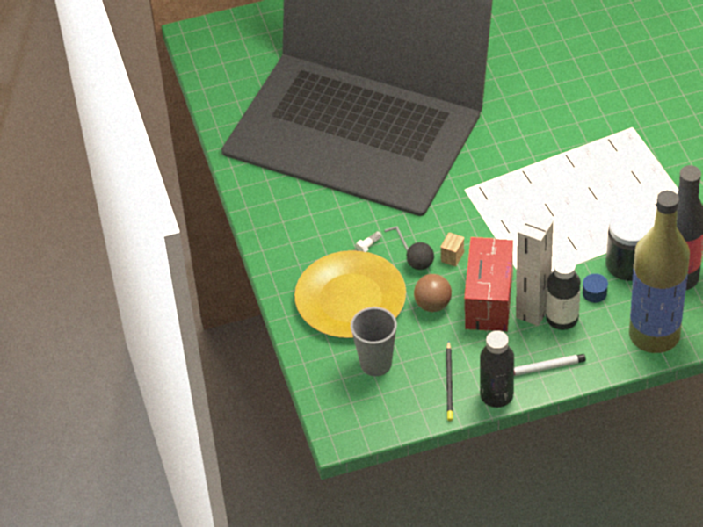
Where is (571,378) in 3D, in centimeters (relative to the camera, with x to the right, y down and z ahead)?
(32.0, 16.7, 318.7)

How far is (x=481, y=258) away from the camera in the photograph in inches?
127.60

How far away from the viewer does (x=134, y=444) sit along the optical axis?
13.668ft

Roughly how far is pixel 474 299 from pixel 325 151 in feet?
1.396

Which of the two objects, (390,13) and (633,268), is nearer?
(633,268)

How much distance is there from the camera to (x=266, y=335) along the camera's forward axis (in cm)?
431.8

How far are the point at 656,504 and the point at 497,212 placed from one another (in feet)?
2.899

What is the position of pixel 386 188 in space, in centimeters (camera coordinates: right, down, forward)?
(5.4, -11.7, 342.2)

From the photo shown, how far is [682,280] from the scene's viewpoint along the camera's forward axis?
3.097 meters

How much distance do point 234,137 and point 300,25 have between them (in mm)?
222

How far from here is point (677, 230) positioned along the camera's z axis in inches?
120.07

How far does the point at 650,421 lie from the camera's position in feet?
13.600

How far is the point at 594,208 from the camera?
3.391 m

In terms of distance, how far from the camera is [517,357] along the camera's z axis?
3.215 metres

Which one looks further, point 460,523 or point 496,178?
point 460,523

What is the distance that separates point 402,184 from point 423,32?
250mm

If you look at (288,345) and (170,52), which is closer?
(288,345)

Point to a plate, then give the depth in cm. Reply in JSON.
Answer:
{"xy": [347, 290], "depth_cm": 330.6}
